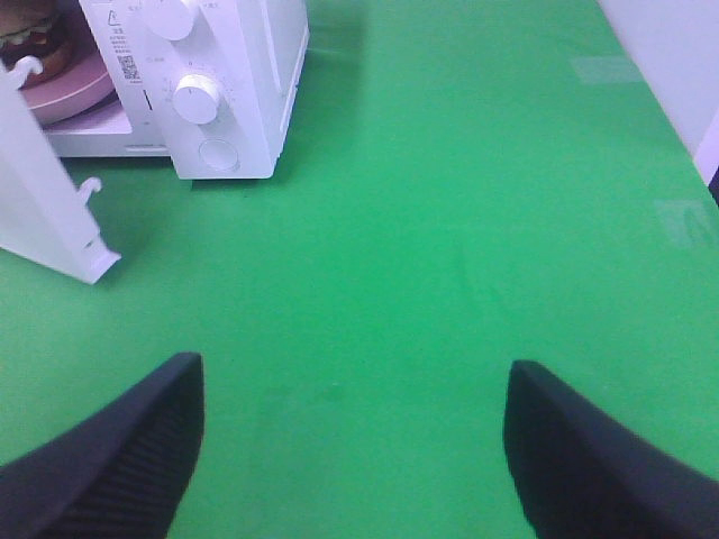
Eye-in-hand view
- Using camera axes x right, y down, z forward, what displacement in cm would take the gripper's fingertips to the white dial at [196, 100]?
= (-13.1, -15.0, 33.0)
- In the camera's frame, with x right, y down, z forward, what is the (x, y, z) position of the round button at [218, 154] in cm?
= (-12.7, -8.5, 50.6)
